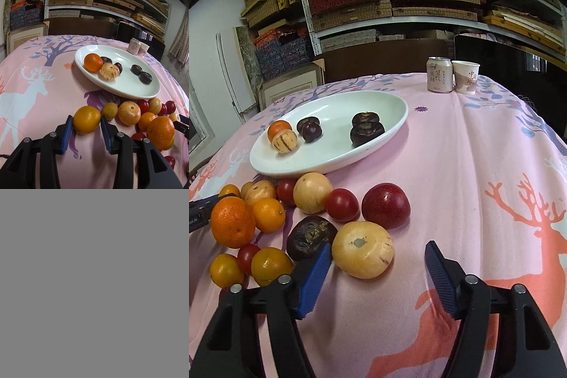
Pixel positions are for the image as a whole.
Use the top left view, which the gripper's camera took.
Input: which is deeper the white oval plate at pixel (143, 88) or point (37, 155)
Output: the white oval plate at pixel (143, 88)
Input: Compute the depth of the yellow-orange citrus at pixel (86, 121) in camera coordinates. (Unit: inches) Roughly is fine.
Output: 4 inches
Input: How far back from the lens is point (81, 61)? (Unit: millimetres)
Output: 211 millimetres
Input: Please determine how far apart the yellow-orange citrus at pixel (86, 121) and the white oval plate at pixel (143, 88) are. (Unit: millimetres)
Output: 186 millimetres
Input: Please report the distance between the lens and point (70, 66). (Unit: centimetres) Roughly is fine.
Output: 23 centimetres
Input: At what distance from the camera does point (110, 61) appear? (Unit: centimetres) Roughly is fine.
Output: 23 centimetres
